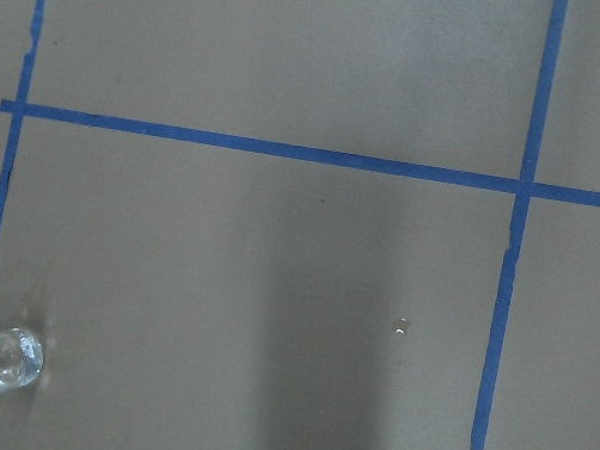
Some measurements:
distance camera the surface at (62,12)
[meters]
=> About 0.467 m.
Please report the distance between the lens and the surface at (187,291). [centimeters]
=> Looks like 42.7 cm.
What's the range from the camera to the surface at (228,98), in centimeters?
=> Depth: 43.2 cm.
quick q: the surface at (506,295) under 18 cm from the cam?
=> no
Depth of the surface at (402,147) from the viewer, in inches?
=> 15.8 in or so.
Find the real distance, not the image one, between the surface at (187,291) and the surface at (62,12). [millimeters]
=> roughly 251 mm
